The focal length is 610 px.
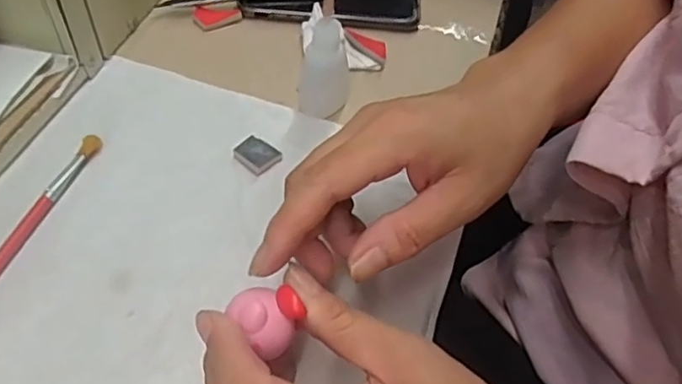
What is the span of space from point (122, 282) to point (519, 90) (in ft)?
0.723

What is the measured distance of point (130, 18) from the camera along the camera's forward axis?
43.2 centimetres

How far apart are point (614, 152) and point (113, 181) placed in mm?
282

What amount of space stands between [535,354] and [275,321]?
21.8 cm

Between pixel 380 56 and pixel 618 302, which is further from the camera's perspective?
pixel 380 56

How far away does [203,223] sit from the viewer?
0.341 meters

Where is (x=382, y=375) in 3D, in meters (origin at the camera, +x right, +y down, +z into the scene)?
(0.016, 0.069, 0.232)

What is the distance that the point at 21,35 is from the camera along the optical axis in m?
0.380

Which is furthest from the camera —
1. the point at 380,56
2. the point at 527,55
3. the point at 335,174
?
the point at 380,56

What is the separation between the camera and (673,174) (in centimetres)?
29.9

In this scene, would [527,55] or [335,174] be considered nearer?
[335,174]

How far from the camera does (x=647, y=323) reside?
333 mm

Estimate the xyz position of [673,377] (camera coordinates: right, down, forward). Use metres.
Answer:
(0.170, 0.095, 0.319)

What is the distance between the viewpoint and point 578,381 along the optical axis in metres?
0.366

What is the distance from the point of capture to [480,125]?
264 mm

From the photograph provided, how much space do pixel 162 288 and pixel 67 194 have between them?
0.085 m

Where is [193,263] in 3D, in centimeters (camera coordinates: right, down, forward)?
(-7.9, 3.8, 32.4)

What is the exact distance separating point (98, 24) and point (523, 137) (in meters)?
0.285

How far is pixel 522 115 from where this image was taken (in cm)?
27.9

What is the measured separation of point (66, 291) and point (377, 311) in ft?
0.522

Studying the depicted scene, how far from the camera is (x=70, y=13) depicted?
1.202 ft

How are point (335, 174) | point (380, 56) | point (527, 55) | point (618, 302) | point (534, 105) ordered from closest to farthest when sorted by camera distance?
point (335, 174) → point (534, 105) → point (527, 55) → point (618, 302) → point (380, 56)
